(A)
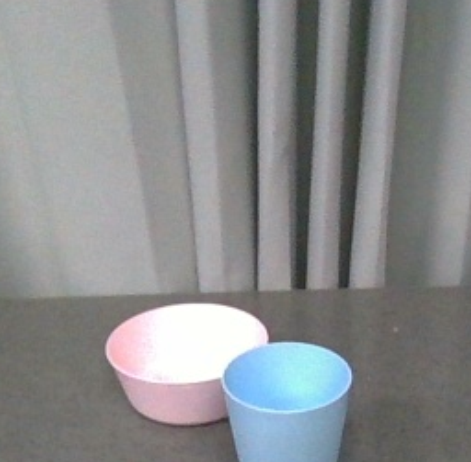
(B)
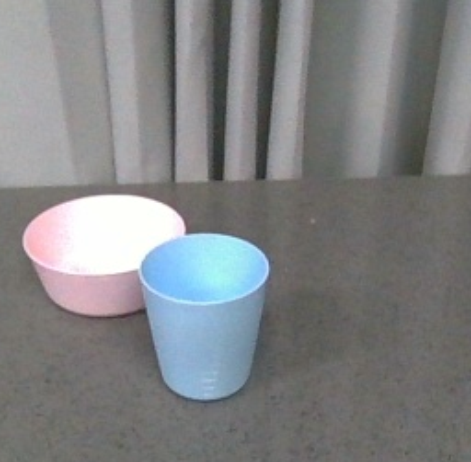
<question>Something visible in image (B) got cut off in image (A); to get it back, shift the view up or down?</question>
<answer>down</answer>
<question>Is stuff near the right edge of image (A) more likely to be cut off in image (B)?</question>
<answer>no</answer>
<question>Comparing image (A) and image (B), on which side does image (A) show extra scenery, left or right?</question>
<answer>left</answer>
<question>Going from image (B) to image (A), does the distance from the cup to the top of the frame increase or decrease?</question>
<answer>increase</answer>
